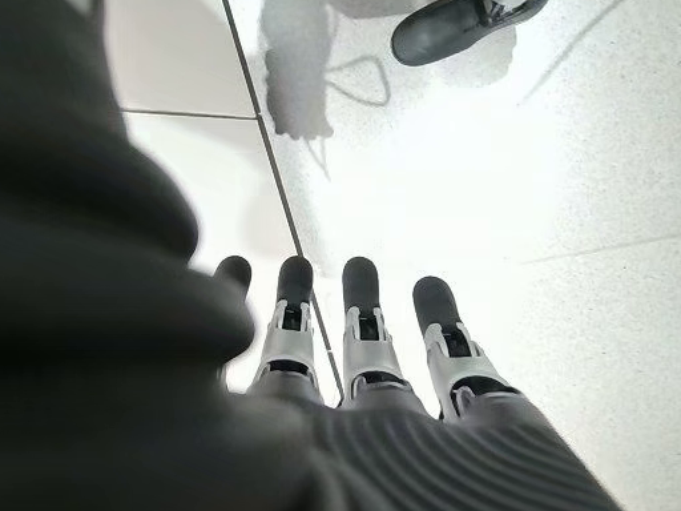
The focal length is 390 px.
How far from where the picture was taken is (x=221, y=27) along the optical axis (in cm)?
45.1

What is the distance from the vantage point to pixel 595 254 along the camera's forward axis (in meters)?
0.578

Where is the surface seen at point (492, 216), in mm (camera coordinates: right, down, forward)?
(205, -54, 578)

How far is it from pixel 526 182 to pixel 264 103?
0.372 m

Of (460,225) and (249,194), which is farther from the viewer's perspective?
(460,225)

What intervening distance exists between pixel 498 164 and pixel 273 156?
0.305 meters

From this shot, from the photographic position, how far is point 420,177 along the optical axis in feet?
1.878

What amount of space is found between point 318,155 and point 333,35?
15.3 centimetres

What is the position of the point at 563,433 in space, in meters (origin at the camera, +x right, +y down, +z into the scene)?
(0.340, 0.275, 0.658)

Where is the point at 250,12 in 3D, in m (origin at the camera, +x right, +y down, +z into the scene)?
(-0.122, -0.330, 0.533)

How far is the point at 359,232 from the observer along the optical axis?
602mm

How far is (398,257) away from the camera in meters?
0.607

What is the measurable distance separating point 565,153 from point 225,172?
0.428 meters

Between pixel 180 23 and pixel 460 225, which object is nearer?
pixel 180 23

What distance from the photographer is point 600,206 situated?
0.561 metres

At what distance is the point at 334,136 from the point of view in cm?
56.7

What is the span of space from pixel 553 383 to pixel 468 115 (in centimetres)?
41.4

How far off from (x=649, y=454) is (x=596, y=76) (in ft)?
1.811

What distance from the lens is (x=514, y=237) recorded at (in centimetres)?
58.3

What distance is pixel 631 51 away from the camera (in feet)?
1.667

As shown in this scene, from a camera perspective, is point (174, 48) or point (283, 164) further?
point (283, 164)
